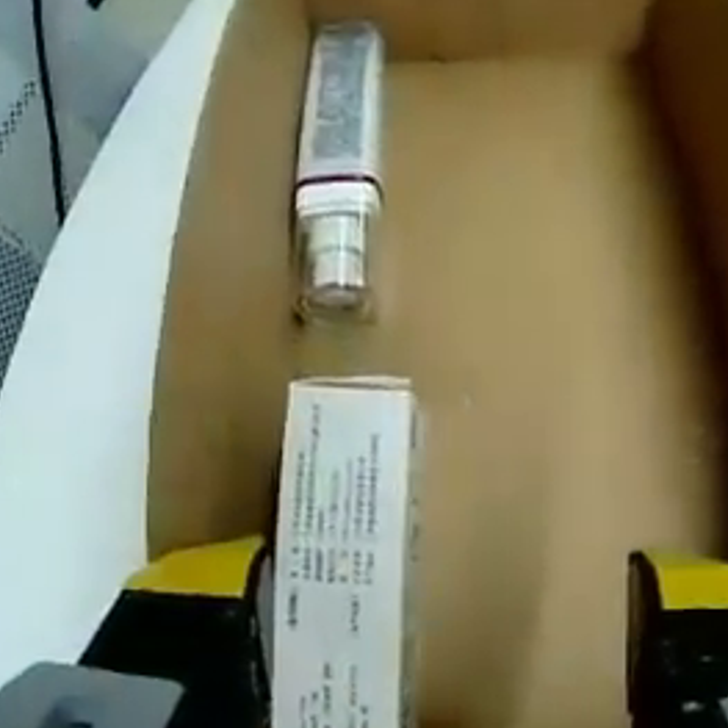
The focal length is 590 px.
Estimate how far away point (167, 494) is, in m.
0.098
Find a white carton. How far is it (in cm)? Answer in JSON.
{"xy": [344, 538], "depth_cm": 10.8}
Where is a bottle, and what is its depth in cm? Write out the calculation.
Pixel: (339, 192)
Edges: (297, 170), (378, 172)
Size in pixels = sqrt((378 - 297)^2 + (172 - 170)^2) = 81 px
Physical size: about 2.7 cm
Distance from the camera = focal length * physical size / size in pixels = 590 * 2.7 / 81 = 19.7 cm
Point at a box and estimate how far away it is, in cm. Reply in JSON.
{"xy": [718, 300], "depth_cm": 18.9}
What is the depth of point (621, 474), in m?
0.171
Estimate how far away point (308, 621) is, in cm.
10.0
